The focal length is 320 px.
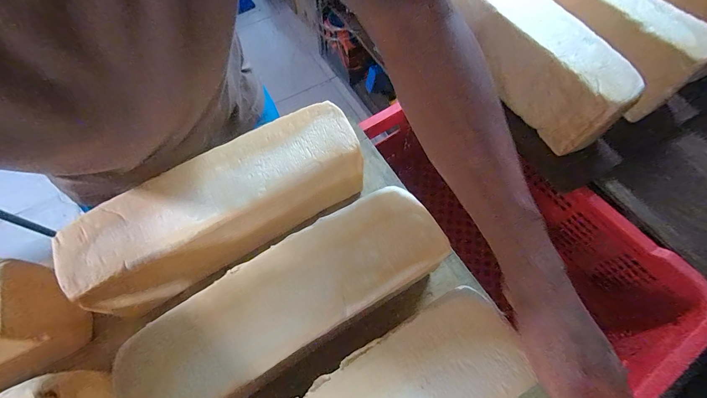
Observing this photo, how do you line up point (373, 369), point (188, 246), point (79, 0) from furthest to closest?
1. point (188, 246)
2. point (373, 369)
3. point (79, 0)

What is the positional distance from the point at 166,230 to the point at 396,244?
0.24m

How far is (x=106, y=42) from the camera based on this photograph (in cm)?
21.5

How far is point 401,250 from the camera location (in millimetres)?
324

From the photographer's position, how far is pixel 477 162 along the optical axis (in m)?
0.26

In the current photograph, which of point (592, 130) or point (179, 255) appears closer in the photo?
point (179, 255)

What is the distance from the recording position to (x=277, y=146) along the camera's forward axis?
1.244 feet

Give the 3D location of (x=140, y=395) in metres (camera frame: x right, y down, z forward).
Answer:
(-0.180, 0.165, 0.271)

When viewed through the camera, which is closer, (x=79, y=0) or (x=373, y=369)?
(x=79, y=0)

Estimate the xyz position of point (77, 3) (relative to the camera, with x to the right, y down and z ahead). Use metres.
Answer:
(-0.162, -0.114, 0.189)

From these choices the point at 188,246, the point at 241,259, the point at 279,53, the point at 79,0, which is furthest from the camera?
the point at 279,53

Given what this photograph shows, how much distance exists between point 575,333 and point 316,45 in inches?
67.31

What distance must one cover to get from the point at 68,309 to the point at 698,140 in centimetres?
88.6

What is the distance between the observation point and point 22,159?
24.8cm

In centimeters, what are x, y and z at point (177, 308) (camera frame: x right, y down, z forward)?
(-16.8, 10.4, 30.7)

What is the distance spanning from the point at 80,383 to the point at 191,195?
0.21 m

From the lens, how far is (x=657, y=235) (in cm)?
45.2

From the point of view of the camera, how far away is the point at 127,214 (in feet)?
1.13

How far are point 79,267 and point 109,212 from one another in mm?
60

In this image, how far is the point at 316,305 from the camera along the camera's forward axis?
302 millimetres

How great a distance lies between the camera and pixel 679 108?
0.51 meters

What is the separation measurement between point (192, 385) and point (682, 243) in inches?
24.58
